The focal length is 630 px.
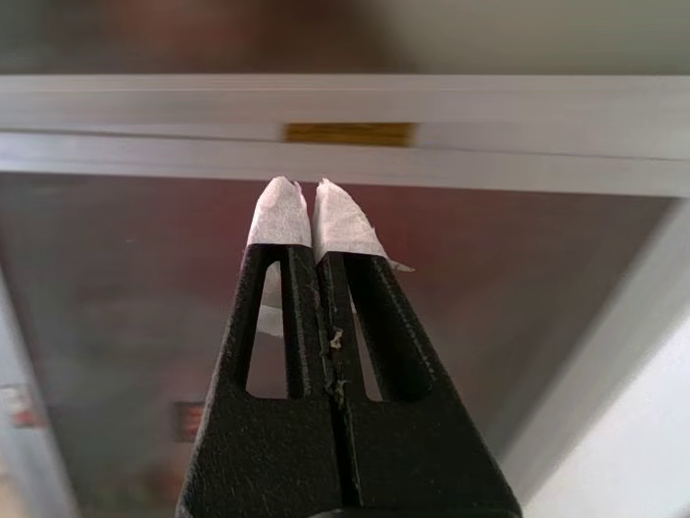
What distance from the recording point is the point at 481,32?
1.364ft

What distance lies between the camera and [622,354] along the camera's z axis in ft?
2.49

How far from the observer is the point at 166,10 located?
0.38m

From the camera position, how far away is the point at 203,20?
38.7 centimetres

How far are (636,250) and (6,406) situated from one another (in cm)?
64.8

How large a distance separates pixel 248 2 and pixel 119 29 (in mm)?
85

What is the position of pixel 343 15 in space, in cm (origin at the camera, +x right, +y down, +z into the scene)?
(-0.2, -15.4, 39.8)

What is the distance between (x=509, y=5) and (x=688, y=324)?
459 mm

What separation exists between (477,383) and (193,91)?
0.51 metres

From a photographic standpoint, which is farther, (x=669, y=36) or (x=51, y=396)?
(x=51, y=396)

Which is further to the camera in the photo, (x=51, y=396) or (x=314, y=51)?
(x=51, y=396)

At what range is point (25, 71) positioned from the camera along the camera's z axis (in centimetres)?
38.6

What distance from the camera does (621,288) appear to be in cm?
65.8

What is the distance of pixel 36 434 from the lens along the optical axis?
688 mm

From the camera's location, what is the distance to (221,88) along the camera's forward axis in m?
0.41

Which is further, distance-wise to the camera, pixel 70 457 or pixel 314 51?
pixel 70 457

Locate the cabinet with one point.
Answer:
[311, 103]

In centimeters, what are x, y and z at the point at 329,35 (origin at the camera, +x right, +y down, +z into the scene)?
(-1.1, -14.4, 40.6)
